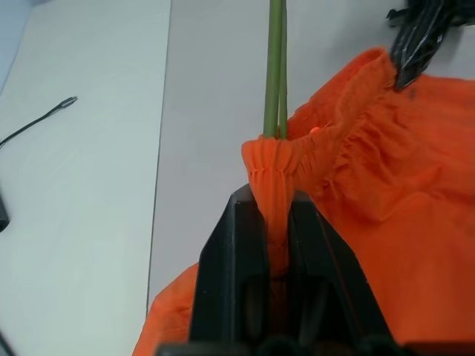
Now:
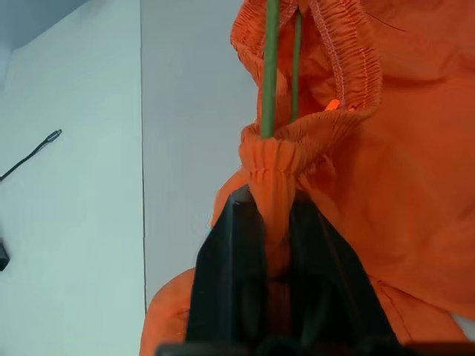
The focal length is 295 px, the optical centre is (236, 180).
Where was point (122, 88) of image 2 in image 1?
[147, 64]
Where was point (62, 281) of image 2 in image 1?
[61, 250]
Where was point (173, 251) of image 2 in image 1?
[180, 239]
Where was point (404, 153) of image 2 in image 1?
[438, 180]
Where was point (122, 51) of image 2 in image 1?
[151, 25]
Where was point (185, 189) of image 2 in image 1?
[201, 178]
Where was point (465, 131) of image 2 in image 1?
out of view
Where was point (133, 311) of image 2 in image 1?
[132, 293]
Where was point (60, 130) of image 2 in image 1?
[75, 97]
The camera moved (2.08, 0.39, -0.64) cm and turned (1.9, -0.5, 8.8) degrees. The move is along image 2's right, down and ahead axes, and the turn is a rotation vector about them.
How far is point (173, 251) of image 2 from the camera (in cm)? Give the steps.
In image 1: (180, 239)
Lens distortion: small
Without the rotation = (180, 239) rotated by (-1.9, 0.5, -8.8) degrees = (193, 257)
Disparity in x = 193 − 173 = 20 px
Pixels from centre = 193 − 236 = -43 px
Depth = (focal length × move right − pixels from centre × move ahead) / disparity = (295 × 2.08 − (-43) × (-0.64)) / 20 = (613.6 − 27.52) / 20 = 586.08 / 20 = 29.3 cm
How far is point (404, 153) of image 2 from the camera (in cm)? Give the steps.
In image 1: (438, 180)
Lens distortion: small
Without the rotation = (438, 180) rotated by (-1.9, 0.5, -8.8) degrees = (440, 159)
Disparity in x = 440 − 404 = 36 px
Pixels from centre = 440 − 236 = 204 px
Depth = (focal length × move right − pixels from centre × move ahead) / disparity = (295 × 2.08 − 204 × (-0.64)) / 36 = (613.6 − (-130.56)) / 36 = 744.16 / 36 = 20.7 cm
